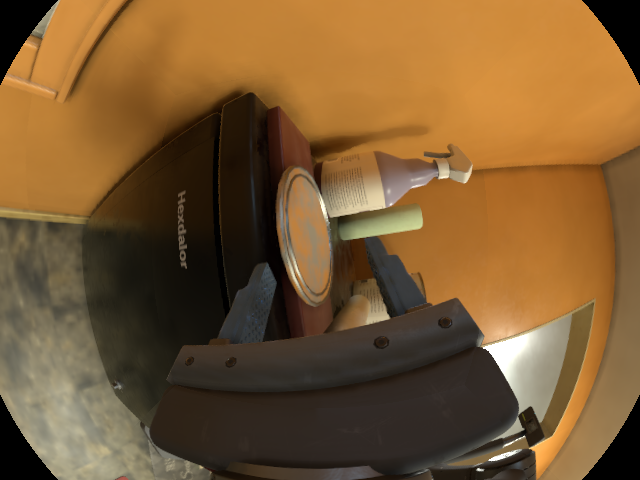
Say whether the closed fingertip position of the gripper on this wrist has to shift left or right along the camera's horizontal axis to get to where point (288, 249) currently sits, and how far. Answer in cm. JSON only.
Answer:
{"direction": "left", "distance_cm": 2.5}

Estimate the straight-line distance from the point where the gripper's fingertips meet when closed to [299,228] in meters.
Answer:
0.064

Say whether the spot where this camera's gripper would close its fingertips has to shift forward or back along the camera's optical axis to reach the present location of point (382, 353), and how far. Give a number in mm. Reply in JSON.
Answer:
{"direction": "back", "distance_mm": 101}

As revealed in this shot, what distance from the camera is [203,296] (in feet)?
0.650

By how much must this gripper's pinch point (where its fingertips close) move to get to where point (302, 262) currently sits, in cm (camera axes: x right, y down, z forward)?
(-1.5, 0.5, 4.9)

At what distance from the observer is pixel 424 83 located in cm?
22.6

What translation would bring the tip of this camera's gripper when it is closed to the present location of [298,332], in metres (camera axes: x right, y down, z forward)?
(-0.019, 0.073, 0.039)

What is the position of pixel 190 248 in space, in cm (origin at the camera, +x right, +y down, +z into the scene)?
(-14.2, 0.9, 20.6)

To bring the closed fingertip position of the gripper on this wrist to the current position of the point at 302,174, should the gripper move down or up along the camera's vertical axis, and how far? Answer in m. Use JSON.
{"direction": "up", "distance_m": 0.091}

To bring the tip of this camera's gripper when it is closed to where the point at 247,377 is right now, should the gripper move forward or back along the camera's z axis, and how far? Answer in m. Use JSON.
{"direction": "back", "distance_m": 0.099}

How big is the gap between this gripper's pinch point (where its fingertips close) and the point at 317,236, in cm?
11.0

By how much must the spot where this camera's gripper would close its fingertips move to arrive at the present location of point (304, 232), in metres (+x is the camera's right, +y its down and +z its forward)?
(-0.014, -0.024, 0.067)

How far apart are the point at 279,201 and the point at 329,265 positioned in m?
0.146

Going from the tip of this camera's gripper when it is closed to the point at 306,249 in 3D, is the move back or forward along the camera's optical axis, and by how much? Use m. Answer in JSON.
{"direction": "forward", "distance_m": 0.065}

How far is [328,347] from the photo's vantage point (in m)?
0.060

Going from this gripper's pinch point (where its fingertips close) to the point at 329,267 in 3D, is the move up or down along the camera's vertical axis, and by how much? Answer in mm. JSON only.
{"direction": "down", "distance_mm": 22}

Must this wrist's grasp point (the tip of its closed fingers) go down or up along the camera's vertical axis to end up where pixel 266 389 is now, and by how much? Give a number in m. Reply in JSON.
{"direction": "down", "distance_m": 0.027}

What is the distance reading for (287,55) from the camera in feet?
0.572

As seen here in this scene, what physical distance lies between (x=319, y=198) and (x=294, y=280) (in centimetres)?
14.8

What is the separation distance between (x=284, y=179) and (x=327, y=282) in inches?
5.68
